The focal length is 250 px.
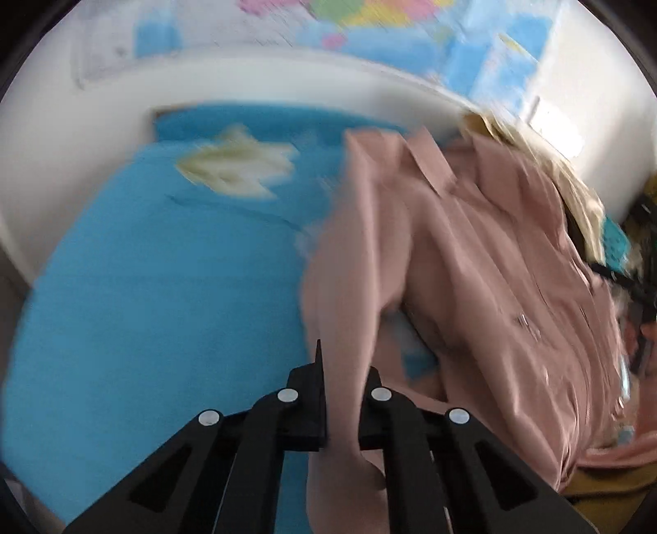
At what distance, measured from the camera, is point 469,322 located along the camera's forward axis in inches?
5.66

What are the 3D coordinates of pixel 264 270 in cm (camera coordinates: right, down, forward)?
(-5.1, -0.9, 19.4)

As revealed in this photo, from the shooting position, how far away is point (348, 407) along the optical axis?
7.4 centimetres

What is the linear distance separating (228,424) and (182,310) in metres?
0.120

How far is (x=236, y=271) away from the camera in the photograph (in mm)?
188

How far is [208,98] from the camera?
31.3 centimetres

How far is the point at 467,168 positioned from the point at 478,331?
302mm

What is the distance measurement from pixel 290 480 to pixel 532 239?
0.398m

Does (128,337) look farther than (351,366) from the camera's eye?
Yes

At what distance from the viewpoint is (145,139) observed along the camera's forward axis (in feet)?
1.103

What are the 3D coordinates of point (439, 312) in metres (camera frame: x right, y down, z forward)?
(0.074, 0.020, 0.159)

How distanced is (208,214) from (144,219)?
70 mm

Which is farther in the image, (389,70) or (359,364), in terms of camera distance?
(389,70)

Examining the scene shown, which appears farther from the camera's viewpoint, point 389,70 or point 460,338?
point 389,70

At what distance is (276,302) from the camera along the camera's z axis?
180mm

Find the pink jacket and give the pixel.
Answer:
[472,267]

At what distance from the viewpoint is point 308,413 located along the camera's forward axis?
0.071 metres

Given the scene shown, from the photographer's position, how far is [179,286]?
16.8 cm
